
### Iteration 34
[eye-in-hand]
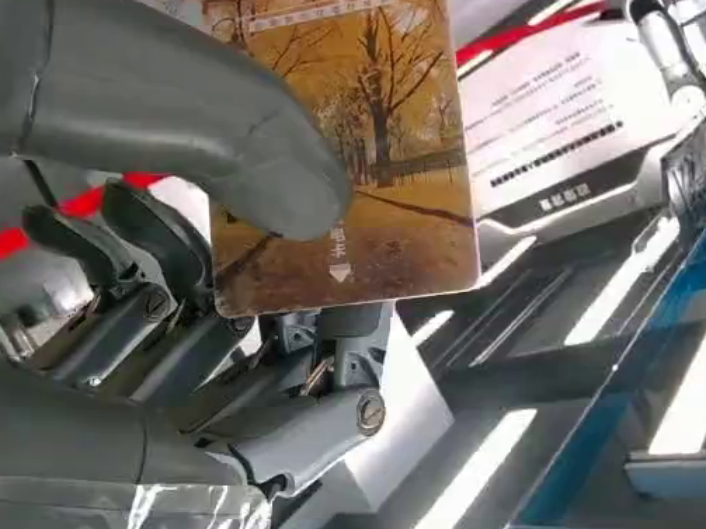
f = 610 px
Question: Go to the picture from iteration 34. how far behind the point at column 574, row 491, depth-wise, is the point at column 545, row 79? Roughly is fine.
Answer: about 3.6 metres

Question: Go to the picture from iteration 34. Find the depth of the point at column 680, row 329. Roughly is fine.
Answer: about 3.4 metres


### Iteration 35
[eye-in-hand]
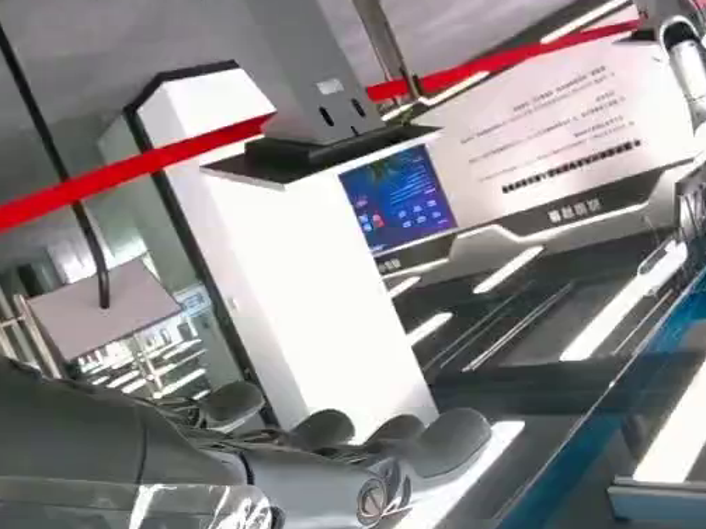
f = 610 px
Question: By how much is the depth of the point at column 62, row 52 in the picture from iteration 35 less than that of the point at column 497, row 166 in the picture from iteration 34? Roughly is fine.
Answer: 3.8 metres

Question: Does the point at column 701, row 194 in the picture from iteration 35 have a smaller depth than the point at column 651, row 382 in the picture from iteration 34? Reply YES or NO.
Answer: NO

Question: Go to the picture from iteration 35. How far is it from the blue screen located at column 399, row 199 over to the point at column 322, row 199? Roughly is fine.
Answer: about 2.9 metres

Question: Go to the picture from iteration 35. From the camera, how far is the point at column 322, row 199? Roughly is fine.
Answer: about 3.7 metres

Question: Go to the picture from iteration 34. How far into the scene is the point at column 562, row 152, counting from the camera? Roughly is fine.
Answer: about 6.2 metres

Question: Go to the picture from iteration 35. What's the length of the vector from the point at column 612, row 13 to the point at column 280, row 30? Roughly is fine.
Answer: about 5.5 metres

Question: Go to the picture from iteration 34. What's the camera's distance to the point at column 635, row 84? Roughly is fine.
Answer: about 5.7 metres

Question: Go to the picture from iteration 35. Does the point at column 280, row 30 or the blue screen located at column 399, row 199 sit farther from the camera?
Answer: the blue screen located at column 399, row 199

